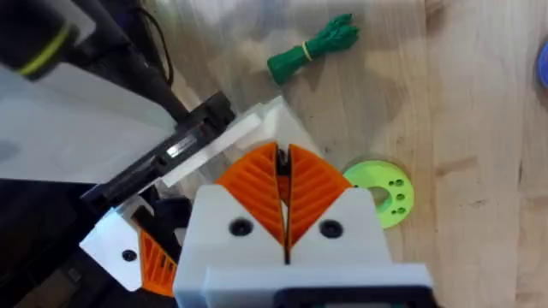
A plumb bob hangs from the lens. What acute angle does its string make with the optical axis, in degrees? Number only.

24

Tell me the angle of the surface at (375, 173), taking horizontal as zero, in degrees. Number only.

7

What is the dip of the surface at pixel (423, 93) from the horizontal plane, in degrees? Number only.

0

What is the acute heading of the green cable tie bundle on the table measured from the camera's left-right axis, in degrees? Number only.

29

